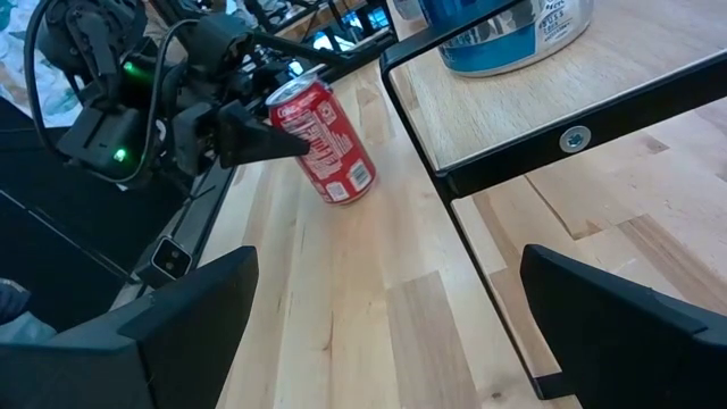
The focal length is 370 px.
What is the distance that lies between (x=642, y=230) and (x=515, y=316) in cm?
9.4

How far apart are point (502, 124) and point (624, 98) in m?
0.03

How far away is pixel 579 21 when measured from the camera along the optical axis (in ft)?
0.39

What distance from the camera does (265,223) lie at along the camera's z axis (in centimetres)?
45.3

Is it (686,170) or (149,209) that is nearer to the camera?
(686,170)

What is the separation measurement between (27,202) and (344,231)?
7.900ft

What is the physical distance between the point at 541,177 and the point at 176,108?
0.33 meters

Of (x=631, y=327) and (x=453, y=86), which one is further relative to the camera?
(x=453, y=86)

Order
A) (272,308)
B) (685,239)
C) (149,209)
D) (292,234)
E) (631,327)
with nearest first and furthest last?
(631,327)
(685,239)
(272,308)
(292,234)
(149,209)

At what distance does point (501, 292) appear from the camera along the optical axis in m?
0.24

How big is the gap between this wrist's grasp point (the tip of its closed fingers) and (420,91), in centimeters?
7.6

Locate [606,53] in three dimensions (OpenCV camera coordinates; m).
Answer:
(0.072, -0.045, 0.108)

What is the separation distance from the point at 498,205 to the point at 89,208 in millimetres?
2669

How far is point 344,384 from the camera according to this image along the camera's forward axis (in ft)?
0.81

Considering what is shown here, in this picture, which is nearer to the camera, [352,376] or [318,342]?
[352,376]

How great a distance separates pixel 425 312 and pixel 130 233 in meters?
2.71

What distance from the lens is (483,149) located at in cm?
10.4

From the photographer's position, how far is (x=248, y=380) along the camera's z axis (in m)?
0.29

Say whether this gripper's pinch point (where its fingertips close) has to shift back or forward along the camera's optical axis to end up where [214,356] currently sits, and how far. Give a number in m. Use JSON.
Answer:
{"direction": "back", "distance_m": 0.028}

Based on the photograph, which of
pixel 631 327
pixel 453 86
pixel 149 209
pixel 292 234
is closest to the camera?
pixel 631 327

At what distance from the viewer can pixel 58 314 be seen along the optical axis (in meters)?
1.92

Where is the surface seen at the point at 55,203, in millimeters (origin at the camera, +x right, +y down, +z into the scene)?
(-1766, -11, 2092)

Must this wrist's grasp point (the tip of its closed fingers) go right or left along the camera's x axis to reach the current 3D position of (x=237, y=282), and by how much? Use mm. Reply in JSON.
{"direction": "left", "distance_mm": 42}

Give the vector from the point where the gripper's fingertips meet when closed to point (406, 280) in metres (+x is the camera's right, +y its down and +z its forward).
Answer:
(0.023, 0.039, 0.176)

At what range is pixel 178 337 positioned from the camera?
0.07 m

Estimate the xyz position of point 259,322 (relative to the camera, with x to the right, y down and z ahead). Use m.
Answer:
(-0.093, 0.104, 0.329)

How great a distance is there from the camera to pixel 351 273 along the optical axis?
318 millimetres
